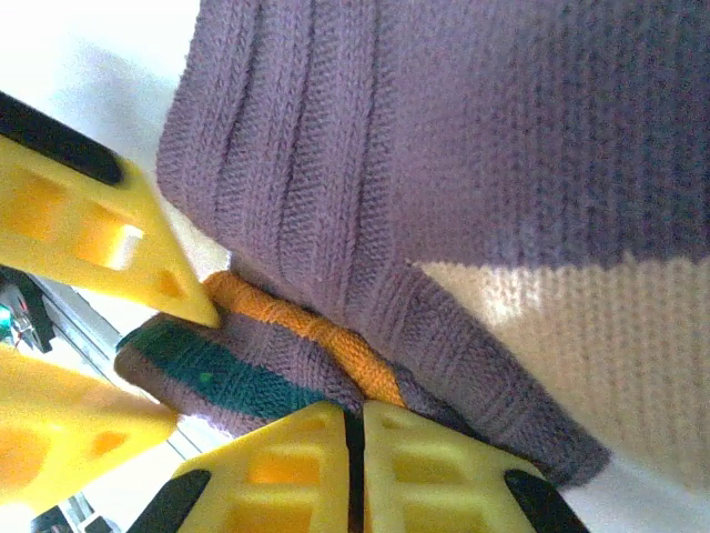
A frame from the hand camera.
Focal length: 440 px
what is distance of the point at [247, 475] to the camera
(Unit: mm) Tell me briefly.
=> Depth: 64mm.
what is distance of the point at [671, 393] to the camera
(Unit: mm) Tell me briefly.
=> Depth: 52mm.
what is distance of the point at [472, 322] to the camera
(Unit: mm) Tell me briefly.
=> Depth: 68mm.
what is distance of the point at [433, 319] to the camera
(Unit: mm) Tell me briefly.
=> Depth: 71mm.
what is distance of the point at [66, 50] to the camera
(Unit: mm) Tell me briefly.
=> Depth: 127mm.
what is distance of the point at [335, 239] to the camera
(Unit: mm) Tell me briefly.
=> Depth: 72mm.
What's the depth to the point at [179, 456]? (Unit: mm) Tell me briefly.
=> The camera is 234mm from the point at [179, 456].
